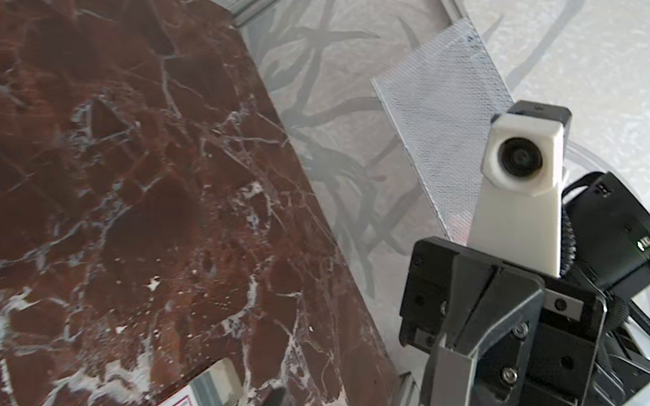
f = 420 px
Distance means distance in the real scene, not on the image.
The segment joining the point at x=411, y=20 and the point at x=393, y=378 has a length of 59.5 centimetres.
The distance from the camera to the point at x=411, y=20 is 73.0 centimetres.
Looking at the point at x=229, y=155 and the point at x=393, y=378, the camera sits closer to the point at x=229, y=155.
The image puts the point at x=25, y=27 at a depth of 40.0 centimetres.
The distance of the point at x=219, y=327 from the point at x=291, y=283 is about 15.9 centimetres.
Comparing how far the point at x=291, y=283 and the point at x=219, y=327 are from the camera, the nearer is the point at x=219, y=327.
